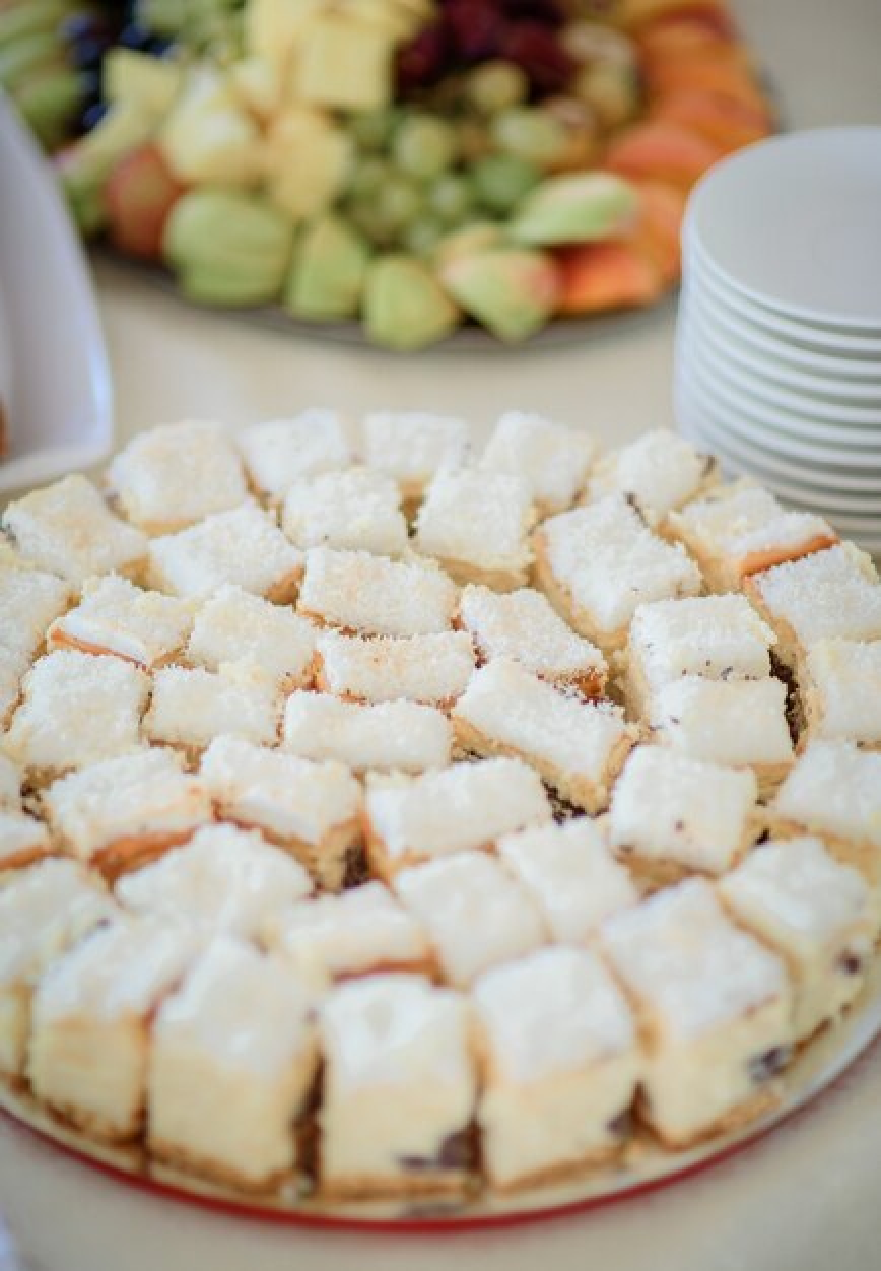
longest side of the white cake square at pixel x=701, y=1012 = 5.6 cm.
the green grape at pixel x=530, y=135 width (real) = 1.7 cm.
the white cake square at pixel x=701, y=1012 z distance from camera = 53.0 cm.
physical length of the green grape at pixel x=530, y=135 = 2.6 cm.
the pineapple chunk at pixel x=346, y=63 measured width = 3.2 cm.
